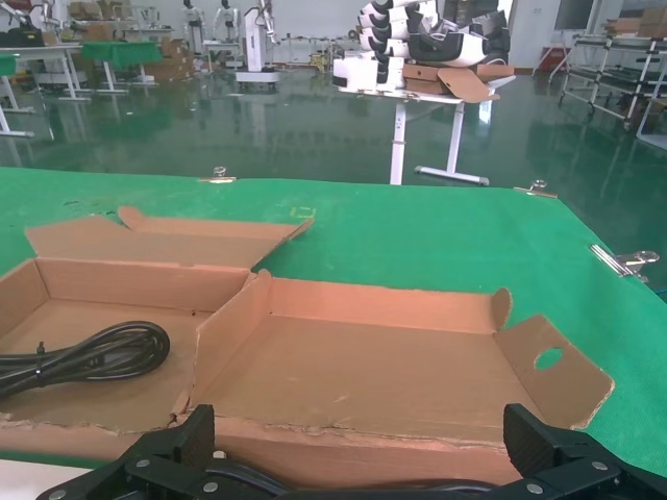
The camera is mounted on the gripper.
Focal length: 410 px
the point at (71, 19) depth (from camera) ... 459.9 cm
the point at (217, 347) depth (from camera) ... 30.2 cm
the point at (349, 236) depth (from camera) ... 57.8 cm
the point at (380, 56) depth (from camera) ... 173.0 cm
